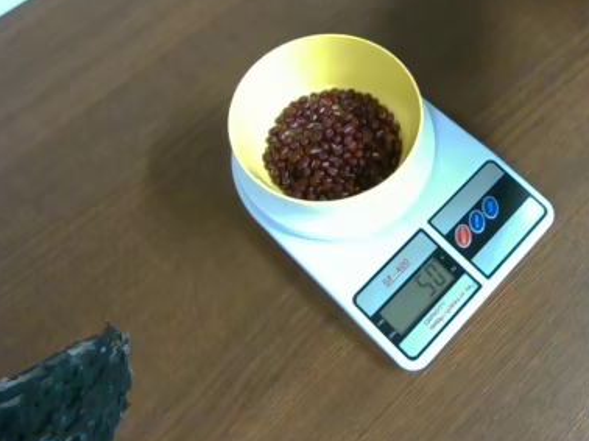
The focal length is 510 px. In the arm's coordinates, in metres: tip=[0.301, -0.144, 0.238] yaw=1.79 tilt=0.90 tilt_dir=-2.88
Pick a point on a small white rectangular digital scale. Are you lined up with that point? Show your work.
Small white rectangular digital scale: at (409, 276)
Going straight down, the gripper lands at: (390, 410)
Gap right in the image ≈ 0.014 m
Gap up in the image ≈ 0.081 m
Image right, in the arm's axes = (cos(yaw), sin(yaw)) = (cos(1.79), sin(1.79)) = (-0.217, 0.976)
Image up, in the arm's axes = (-sin(yaw), cos(yaw)) = (-0.976, -0.217)
Move = gap right * image right + gap up * image up = 0.014 * (-0.217, 0.976) + 0.081 * (-0.976, -0.217) = (-0.082, -0.004) m
Goal = tip + move = (0.301, -0.144) + (-0.082, -0.004) = (0.219, -0.148) m
Distance to move = sqrt((-0.082)^2 + (-0.004)^2) = 0.082 m
Lined up (within 0.02 m)? 0.082 >= 0.02, so no
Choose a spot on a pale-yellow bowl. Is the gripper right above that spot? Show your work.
Pale-yellow bowl: at (318, 63)
Going straight down, the gripper lands at: (390, 410)
Gap right in the image ≈ -0.045 m
Gap up in the image ≈ 0.216 m
Image right, in the arm's axes = (cos(yaw), sin(yaw)) = (cos(1.79), sin(1.79)) = (-0.217, 0.976)
Image up, in the arm's axes = (-sin(yaw), cos(yaw)) = (-0.976, -0.217)
Move = gap right * image right + gap up * image up = -0.045 * (-0.217, 0.976) + 0.216 * (-0.976, -0.217) = (-0.201, -0.091) m
Goal = tip + move = (0.301, -0.144) + (-0.201, -0.091) = (0.100, -0.235) m
Distance to move = sqrt((-0.201)^2 + (-0.091)^2) = 0.221 m
Lined up (within 0.02 m)? 0.221 >= 0.02, so no
